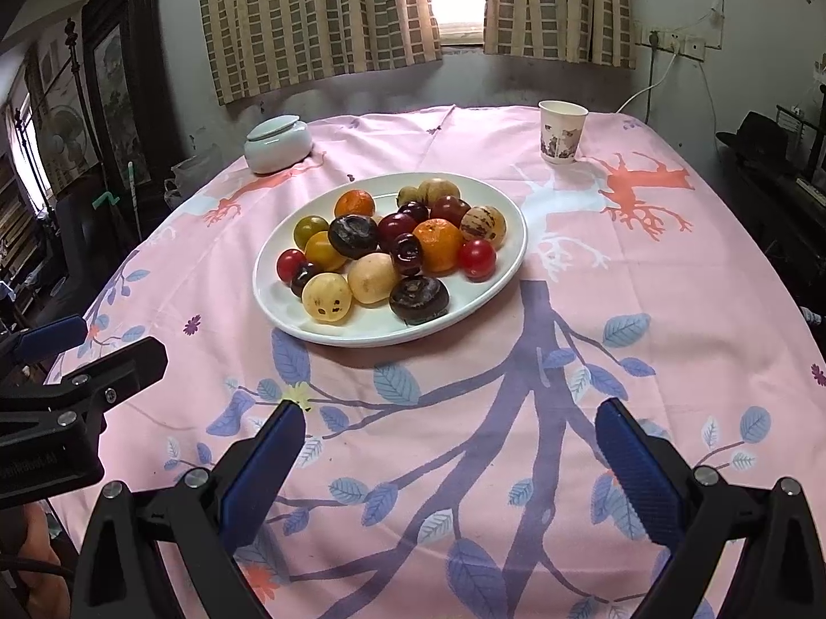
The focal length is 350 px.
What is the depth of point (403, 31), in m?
0.836
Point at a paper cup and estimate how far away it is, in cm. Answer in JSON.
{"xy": [563, 119], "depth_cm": 41.8}
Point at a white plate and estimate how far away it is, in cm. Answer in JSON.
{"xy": [357, 325], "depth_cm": 26.9}
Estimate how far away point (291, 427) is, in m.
0.098
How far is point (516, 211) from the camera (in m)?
0.320
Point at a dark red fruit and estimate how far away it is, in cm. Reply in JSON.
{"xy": [477, 256], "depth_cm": 28.0}
